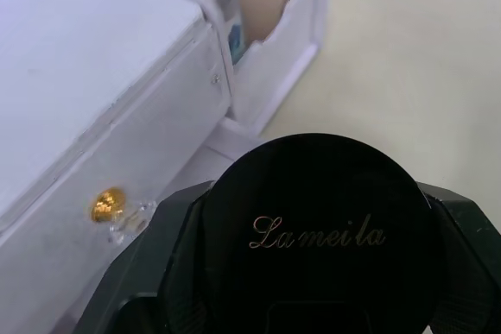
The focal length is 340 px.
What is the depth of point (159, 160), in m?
0.132
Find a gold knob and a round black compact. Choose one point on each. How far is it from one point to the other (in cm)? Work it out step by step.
Gold knob: pixel (108, 206), depth ~ 11.7 cm
Round black compact: pixel (323, 245), depth ~ 6.9 cm
Offset in the image plane ~ 6.8 cm
Depth offset = 11.7 - 6.9 = 4.8 cm
Total distance = sqrt(offset in the image plane**2 + depth offset**2) = sqrt(6.8**2 + 4.8**2) = 8.3 cm
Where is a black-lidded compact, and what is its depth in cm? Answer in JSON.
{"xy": [315, 261], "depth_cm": 6.9}
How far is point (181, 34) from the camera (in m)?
0.121
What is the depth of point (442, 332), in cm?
7.1
